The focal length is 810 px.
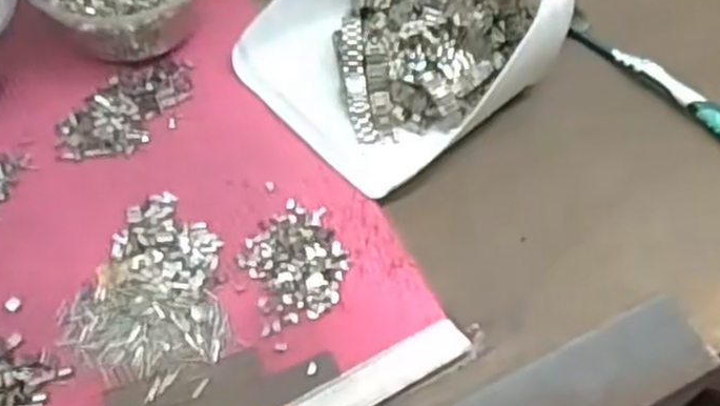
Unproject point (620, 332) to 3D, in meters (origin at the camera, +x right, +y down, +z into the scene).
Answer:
(0.145, 0.072, 0.446)

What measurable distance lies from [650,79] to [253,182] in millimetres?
271

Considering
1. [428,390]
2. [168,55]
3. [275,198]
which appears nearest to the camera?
[428,390]

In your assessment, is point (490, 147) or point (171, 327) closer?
point (171, 327)

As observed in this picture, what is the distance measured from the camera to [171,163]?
0.487m

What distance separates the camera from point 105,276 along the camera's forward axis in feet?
1.469

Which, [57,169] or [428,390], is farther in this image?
[57,169]

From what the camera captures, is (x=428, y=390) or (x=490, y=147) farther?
(x=490, y=147)

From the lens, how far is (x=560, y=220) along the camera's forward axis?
1.607 feet

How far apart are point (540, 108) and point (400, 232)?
5.25 inches

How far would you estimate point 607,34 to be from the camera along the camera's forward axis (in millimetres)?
569

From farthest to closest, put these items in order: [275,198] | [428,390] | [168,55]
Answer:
[168,55] > [275,198] > [428,390]

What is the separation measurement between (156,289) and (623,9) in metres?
0.383

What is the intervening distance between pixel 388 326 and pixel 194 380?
10.3 centimetres

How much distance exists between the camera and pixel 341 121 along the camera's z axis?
0.506 metres

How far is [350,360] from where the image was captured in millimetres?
429

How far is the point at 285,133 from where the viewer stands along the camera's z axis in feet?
1.645

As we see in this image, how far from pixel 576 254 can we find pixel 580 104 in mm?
107

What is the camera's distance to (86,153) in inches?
19.15

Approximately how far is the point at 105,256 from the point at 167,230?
35mm

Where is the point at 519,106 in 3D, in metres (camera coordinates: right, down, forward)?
(0.105, -0.063, 0.524)

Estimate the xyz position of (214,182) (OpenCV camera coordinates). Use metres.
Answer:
(-0.084, -0.012, 0.481)

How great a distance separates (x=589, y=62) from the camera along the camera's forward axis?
0.539 m
